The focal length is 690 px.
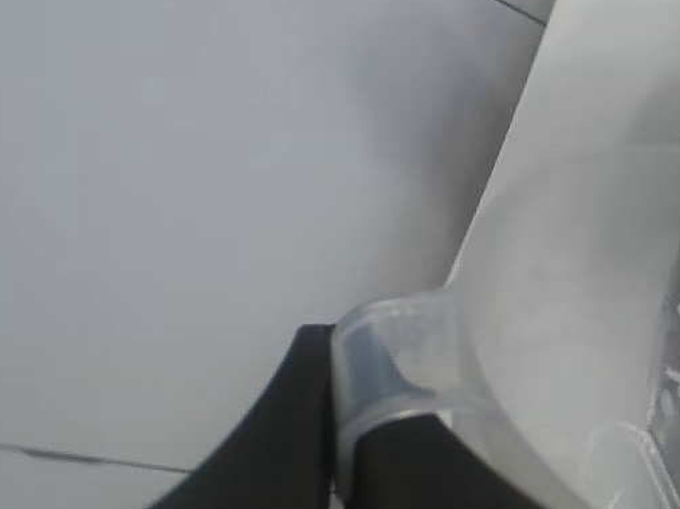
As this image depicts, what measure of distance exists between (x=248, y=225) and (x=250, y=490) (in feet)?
1.391

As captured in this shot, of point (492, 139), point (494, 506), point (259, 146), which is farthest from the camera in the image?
point (492, 139)

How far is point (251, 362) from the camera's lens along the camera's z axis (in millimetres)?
525

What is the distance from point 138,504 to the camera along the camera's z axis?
516 mm

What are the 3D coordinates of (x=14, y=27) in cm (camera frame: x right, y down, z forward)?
(-18.5, -13.0, 39.0)

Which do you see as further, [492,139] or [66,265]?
[492,139]

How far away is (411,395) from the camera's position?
0.311 feet

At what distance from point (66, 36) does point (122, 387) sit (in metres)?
0.233

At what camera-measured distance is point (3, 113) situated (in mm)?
400

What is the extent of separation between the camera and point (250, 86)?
46.2 centimetres

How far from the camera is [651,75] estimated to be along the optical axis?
363 mm

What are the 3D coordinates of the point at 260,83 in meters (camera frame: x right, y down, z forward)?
(-0.054, -0.116, 0.466)

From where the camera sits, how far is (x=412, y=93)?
0.523 m

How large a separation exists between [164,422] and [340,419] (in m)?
0.432

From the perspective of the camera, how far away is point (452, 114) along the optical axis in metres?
0.545

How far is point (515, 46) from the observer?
553 mm

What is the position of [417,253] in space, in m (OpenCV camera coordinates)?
(0.064, -0.001, 0.568)

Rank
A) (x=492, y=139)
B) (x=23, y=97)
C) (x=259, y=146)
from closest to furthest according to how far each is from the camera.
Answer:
(x=23, y=97), (x=259, y=146), (x=492, y=139)

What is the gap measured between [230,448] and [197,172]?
397 mm

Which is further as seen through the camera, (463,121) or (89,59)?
(463,121)

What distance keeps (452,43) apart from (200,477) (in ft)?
1.638

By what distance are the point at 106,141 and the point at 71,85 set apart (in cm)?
3.9

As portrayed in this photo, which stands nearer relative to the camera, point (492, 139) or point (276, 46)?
point (276, 46)
